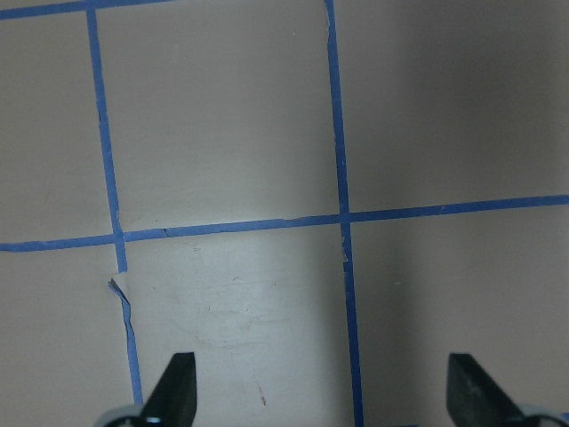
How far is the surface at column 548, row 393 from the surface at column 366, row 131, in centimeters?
34.7 centimeters
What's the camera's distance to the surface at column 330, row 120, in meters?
0.423 meters
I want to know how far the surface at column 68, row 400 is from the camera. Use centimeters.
45.7 centimeters
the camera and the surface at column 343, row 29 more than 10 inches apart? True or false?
true
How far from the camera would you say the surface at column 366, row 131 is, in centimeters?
42.3 centimeters
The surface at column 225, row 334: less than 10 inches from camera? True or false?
false
